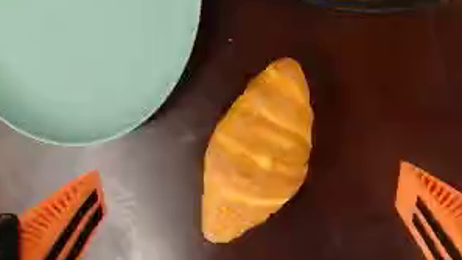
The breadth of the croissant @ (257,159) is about 6.7 centimetres.
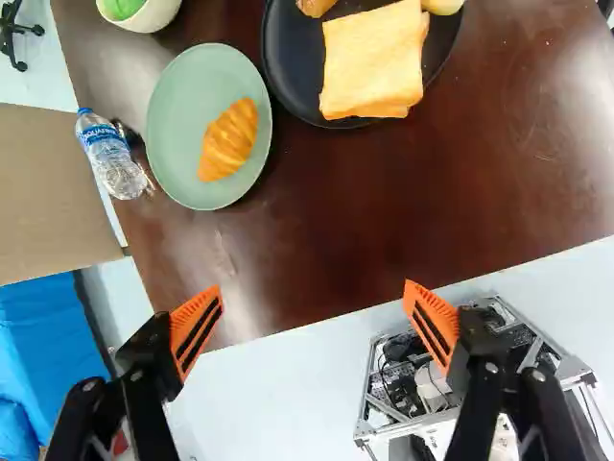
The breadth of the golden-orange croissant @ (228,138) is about 6.8 centimetres.
